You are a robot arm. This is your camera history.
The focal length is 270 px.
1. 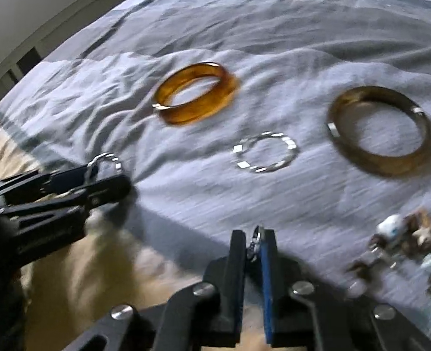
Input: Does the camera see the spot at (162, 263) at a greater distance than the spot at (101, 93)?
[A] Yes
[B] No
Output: B
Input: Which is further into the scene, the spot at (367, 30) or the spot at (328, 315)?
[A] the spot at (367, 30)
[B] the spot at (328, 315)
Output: A
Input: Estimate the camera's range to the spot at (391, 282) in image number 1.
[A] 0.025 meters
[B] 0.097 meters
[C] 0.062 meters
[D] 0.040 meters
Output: B
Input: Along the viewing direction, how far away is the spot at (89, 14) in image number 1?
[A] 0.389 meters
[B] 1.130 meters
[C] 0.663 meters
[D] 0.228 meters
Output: B
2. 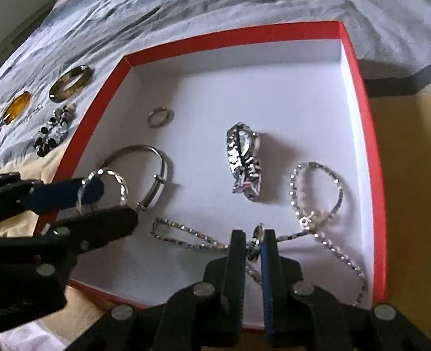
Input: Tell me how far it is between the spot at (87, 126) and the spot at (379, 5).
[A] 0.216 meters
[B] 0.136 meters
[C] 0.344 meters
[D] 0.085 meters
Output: C
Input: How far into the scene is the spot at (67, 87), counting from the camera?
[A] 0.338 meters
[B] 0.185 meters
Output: A
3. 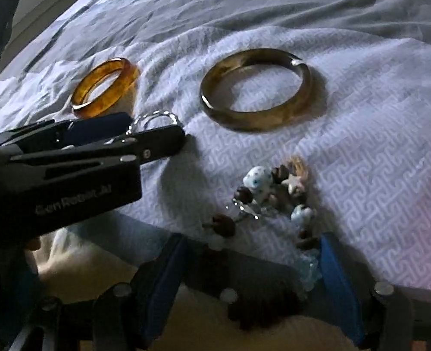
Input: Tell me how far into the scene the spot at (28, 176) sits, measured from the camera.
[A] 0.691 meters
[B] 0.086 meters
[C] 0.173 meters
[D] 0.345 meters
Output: B
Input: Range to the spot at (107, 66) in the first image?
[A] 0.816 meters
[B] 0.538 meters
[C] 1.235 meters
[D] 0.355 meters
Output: D
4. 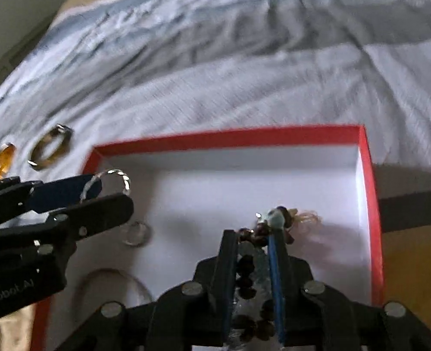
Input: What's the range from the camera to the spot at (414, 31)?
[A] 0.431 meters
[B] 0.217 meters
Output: B
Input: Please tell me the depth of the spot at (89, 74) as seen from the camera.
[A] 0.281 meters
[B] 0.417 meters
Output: B
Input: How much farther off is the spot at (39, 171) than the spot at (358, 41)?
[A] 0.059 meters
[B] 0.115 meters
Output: A
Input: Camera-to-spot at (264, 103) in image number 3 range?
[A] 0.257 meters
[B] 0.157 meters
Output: B
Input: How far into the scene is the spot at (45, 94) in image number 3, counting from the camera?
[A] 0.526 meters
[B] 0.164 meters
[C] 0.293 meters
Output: C
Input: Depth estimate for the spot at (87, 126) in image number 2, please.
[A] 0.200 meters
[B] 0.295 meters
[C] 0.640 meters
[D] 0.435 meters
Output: A
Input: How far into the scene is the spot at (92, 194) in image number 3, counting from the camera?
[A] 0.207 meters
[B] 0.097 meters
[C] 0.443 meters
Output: B
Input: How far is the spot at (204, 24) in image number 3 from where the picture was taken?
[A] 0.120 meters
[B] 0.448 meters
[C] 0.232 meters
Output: C
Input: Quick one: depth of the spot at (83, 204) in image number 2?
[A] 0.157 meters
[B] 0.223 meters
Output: A
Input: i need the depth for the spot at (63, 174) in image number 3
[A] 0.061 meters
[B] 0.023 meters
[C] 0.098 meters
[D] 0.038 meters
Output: C
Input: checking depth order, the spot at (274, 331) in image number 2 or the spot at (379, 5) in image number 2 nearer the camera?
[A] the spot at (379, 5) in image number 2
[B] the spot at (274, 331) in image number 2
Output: B
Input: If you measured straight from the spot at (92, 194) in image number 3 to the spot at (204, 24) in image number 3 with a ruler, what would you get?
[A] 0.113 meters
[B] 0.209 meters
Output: B
